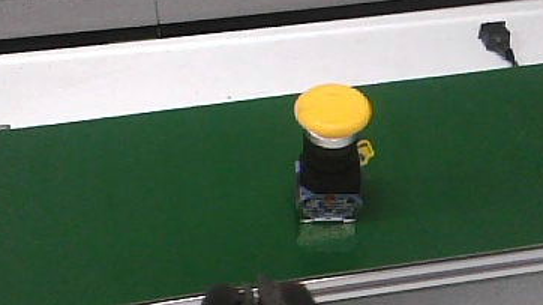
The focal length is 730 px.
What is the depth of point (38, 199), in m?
0.429
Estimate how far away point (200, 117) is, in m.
0.474
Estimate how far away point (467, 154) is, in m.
0.444
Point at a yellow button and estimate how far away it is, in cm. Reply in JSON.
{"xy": [329, 110], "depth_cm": 37.7}
